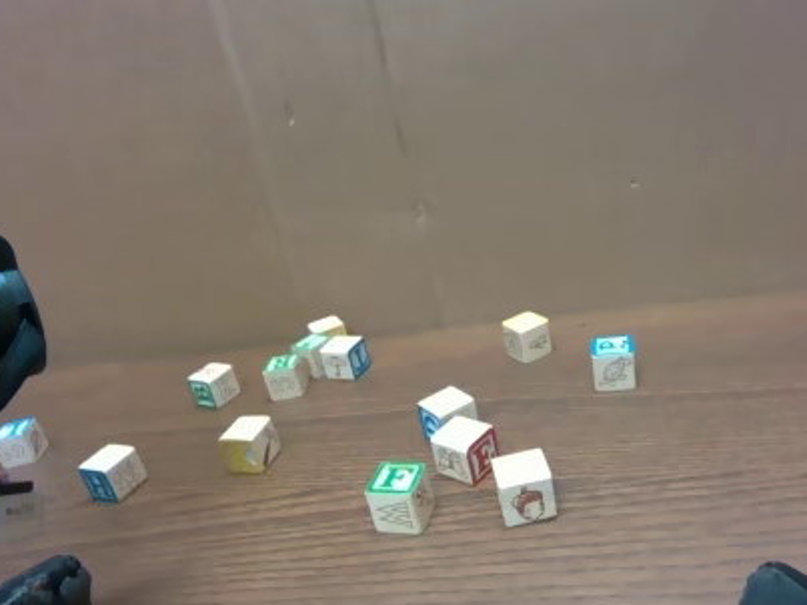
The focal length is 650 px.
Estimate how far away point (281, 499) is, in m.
0.447
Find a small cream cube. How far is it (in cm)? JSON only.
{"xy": [525, 329], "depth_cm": 54.1}
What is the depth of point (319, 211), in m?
0.632
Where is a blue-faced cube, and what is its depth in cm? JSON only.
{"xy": [609, 347], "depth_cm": 47.9}
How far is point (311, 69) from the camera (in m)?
0.571
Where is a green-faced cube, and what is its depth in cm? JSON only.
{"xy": [285, 369], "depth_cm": 57.0}
